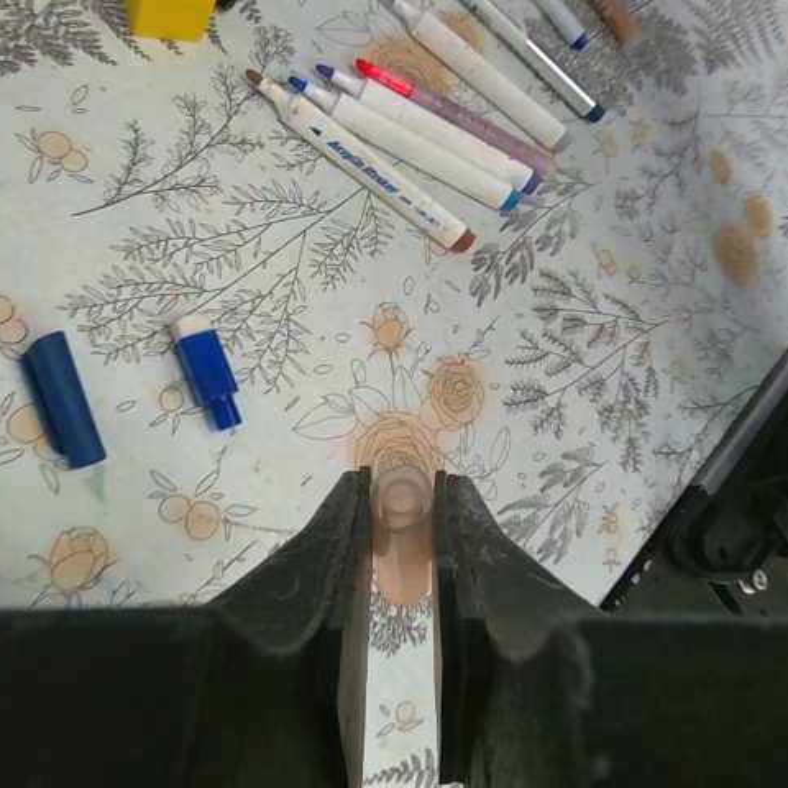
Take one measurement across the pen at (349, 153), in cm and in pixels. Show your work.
Actual size ≈ 11.2 cm
Opposite edges: (247, 74), (469, 247)
Apparent size = √((469 - 247)² + (247 - 74)²) = 281 px
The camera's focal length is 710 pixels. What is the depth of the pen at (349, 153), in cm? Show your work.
Distance = focal length · actual size / apparent size = 710 · 11.2 / 281 = 28.3 cm
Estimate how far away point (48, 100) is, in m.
0.238
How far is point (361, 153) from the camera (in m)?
0.283
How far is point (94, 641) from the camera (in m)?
0.032
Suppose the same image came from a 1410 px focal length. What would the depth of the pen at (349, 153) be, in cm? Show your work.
Distance = focal length · actual size / apparent size = 1410 · 11.2 / 281 = 56.2 cm
